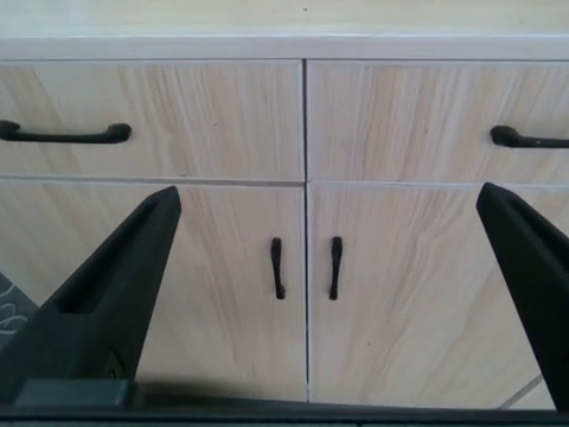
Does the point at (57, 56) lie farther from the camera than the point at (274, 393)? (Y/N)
N
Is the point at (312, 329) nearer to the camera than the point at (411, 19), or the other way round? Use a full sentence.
Weighing the point at (411, 19) against the point at (312, 329) for camera distance, the nearer is the point at (411, 19).
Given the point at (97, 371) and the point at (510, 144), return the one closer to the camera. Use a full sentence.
Between the point at (97, 371) and the point at (510, 144), the lens is nearest to the point at (97, 371).
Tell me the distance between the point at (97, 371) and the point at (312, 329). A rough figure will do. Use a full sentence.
The actual distance between the point at (97, 371) and the point at (312, 329) is close to 689mm.
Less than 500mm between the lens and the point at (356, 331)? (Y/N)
N
